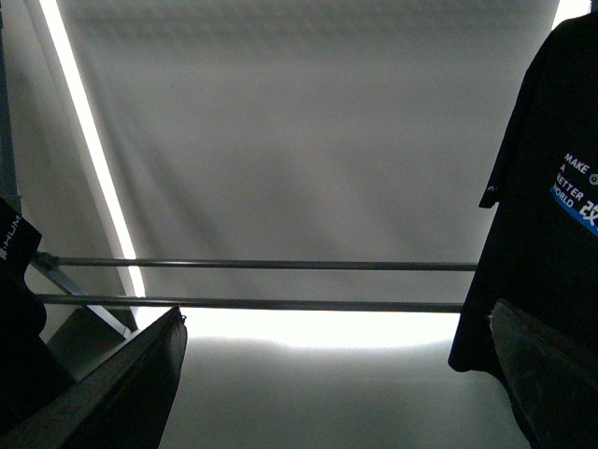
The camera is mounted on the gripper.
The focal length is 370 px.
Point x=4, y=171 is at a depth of 92 centimetres.
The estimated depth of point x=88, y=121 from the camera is 126 centimetres.
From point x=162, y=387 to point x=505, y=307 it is 9 centimetres.
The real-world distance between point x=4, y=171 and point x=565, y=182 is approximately 121 centimetres.
